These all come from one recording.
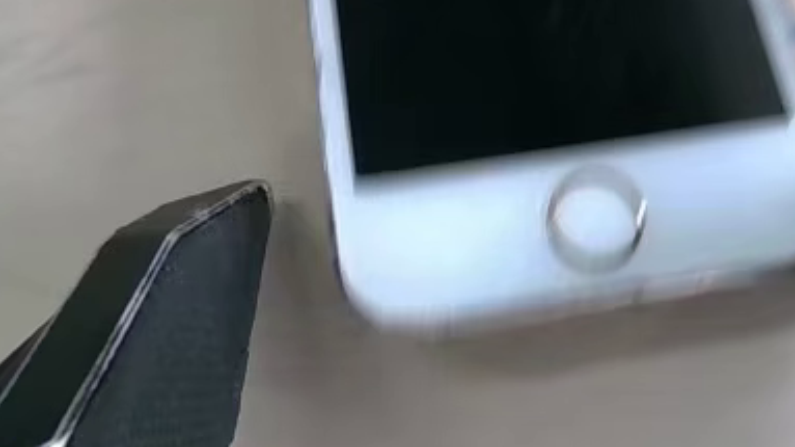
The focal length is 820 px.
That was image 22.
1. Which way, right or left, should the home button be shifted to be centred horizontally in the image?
Left
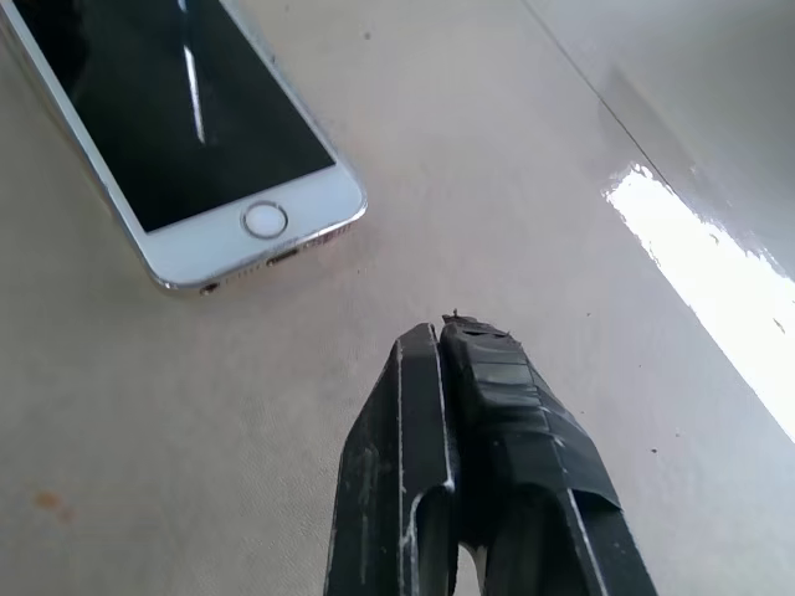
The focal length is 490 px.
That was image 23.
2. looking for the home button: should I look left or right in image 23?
Left
